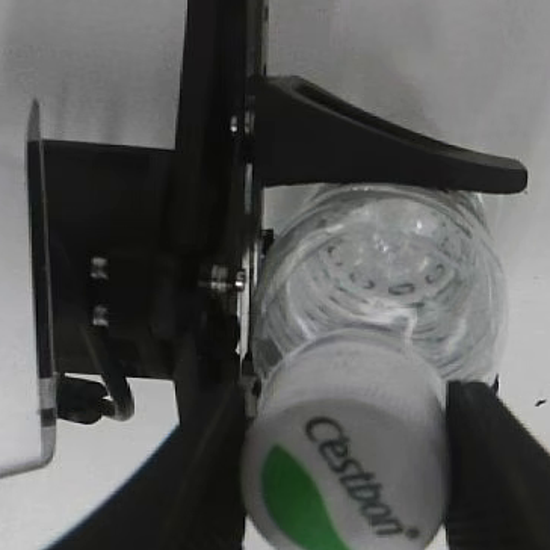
For the white cap @ (x=346, y=451) and the bottle @ (x=380, y=307) to be equally far from the camera by moving only the bottle @ (x=380, y=307), should the bottle @ (x=380, y=307) go toward the camera or away from the camera? toward the camera
Trimming the image upward from its lower edge, which of the white cap @ (x=346, y=451) or the bottle @ (x=380, y=307) is the last to be trimmed off? the bottle
Dragging both straight at the camera, does the bottle @ (x=380, y=307) reach it after the white cap @ (x=346, y=451)? yes
If someone accidentally deleted half the image and the bottle @ (x=380, y=307) vanished, which half went, right or left? right
